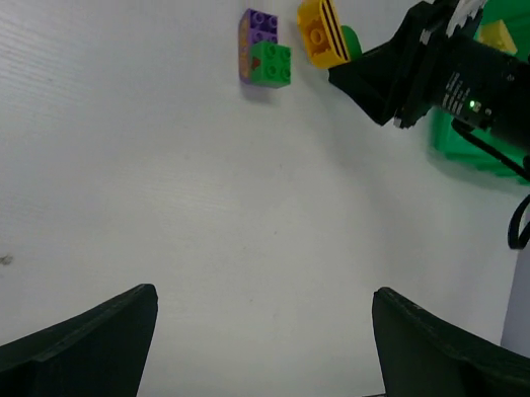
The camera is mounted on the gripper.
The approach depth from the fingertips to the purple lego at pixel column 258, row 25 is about 0.29 m.
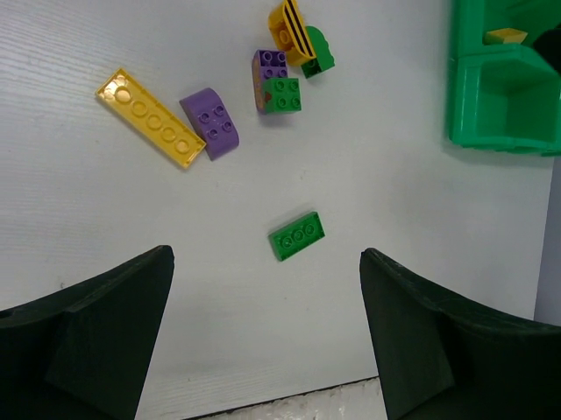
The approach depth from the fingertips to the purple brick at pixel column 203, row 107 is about 0.19 m.
